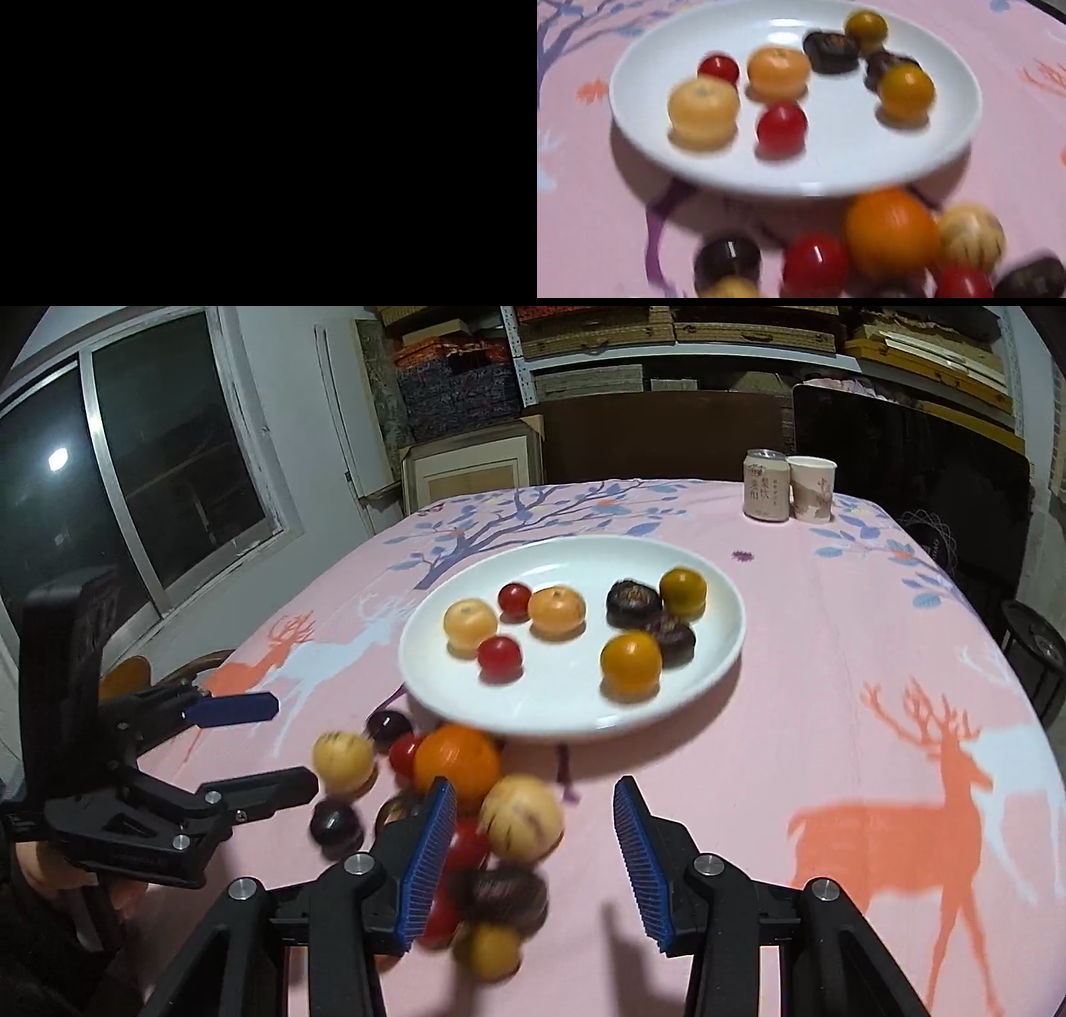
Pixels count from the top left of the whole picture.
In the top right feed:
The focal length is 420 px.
1. Looking at the picture, what's the actual width of the large orange at (890,232), in cm?
Roughly 4.3 centimetres.
2. the white plate at (794,169) vs the red tomato at (814,268), which is further away
I'd go with the white plate.
